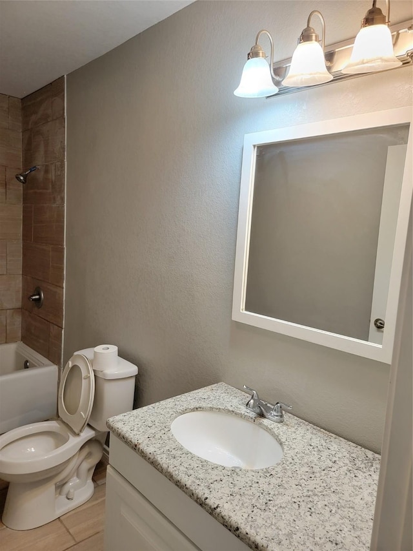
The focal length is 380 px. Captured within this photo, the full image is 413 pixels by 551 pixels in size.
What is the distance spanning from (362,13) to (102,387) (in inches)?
75.4

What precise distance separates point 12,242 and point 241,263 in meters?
2.45

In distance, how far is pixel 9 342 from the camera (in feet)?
10.6

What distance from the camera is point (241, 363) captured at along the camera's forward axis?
1.60 m

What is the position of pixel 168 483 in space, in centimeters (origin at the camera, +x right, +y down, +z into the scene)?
(-11, 60, 110)

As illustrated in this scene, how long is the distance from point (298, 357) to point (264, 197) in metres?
0.62

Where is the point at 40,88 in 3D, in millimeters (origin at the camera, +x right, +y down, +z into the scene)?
(-1251, -1404, 2881)

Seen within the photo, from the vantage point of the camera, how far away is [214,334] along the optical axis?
5.60 feet

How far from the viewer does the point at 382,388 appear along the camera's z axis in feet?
3.91

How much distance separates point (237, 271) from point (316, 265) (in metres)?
0.34

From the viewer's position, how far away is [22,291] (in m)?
3.29

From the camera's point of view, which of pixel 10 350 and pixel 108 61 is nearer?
pixel 108 61

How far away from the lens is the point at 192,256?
5.85 ft

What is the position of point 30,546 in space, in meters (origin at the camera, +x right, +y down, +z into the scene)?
(-0.85, 1.30, 1.84)

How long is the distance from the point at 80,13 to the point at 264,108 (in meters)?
1.10

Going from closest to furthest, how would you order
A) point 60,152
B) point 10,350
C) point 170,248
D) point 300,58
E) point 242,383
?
point 300,58 → point 242,383 → point 170,248 → point 60,152 → point 10,350

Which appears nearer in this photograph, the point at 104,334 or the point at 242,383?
the point at 242,383

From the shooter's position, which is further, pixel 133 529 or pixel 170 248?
pixel 170 248

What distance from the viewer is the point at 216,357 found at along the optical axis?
170 cm

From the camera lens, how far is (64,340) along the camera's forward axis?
9.11 feet

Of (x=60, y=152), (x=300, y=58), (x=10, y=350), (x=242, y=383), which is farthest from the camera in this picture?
(x=10, y=350)

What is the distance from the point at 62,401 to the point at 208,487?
1.45m

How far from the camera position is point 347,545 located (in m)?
0.85
